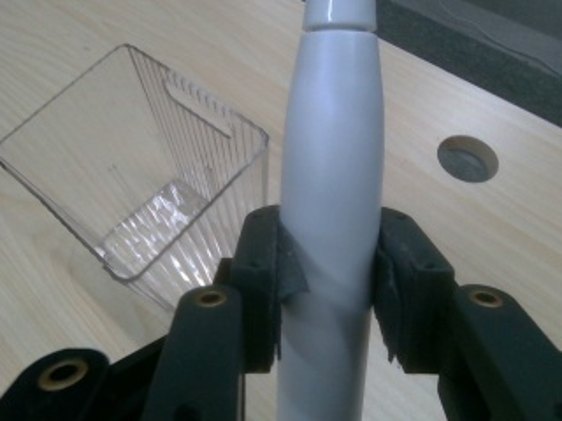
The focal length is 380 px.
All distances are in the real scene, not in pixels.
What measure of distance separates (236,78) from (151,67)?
0.162 meters

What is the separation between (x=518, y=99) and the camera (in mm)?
1169

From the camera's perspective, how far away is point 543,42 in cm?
128.1

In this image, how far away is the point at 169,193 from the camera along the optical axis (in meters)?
0.295

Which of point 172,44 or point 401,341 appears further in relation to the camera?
point 172,44

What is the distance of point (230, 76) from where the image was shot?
362 millimetres

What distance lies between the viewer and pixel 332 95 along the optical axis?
0.266ft

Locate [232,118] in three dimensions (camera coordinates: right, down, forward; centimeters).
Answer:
(-2.4, -4.5, 18.8)

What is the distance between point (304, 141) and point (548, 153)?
0.315m

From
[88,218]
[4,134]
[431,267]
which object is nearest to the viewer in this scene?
[431,267]

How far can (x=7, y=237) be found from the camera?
281mm

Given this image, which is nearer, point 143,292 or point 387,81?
point 143,292

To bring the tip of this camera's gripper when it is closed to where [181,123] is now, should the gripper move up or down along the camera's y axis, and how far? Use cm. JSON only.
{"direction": "up", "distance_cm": 5.9}

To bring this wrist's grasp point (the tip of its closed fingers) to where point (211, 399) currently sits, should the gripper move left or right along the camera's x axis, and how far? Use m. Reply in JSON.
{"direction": "left", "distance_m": 0.020}

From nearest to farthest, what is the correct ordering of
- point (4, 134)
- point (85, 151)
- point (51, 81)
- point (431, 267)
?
point (431, 267) → point (85, 151) → point (4, 134) → point (51, 81)

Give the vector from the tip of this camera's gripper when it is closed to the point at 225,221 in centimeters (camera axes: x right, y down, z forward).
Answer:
(-3.8, -0.1, 7.4)

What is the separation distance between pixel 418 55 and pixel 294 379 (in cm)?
138.5

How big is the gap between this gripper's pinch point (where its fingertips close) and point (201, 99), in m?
0.118

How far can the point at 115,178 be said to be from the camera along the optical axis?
25.7 cm

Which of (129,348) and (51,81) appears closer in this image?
(129,348)

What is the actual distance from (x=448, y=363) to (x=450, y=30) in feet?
5.033

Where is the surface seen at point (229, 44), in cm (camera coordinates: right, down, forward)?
(-5.2, -16.7, 38.5)

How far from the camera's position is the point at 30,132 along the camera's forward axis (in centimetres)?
19.8

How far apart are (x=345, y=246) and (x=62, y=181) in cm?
20.2

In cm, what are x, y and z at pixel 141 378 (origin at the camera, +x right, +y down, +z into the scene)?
(-2.4, 2.9, 6.5)

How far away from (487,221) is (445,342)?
0.241 m

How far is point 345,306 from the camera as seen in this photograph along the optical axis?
0.088 m
